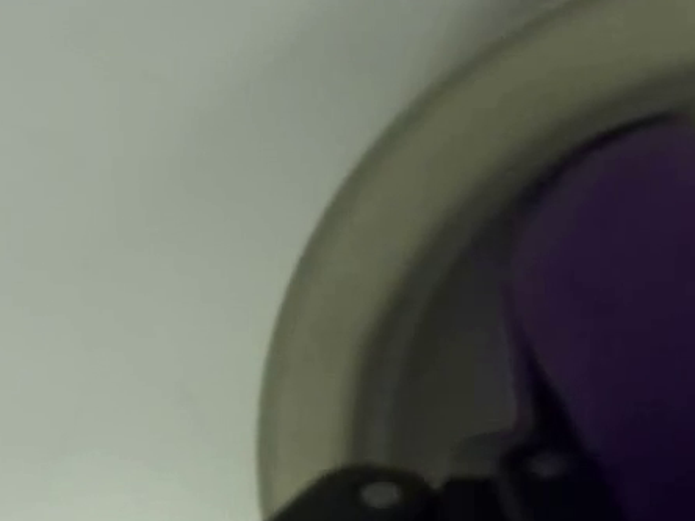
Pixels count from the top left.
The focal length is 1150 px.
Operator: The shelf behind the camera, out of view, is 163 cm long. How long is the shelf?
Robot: The shelf is 163 cm long.
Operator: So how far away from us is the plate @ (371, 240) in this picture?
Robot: 6 inches
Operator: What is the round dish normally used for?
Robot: Holding or serving food
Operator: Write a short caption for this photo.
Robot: A dark purple object sits over a round, pale-rimmed dish on a white surface.
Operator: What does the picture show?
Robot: It is a dim, blurry close-up of a round dish with a wide rim on a white surface, with a dark purple object over it and black gripper parts at the bottom edge.
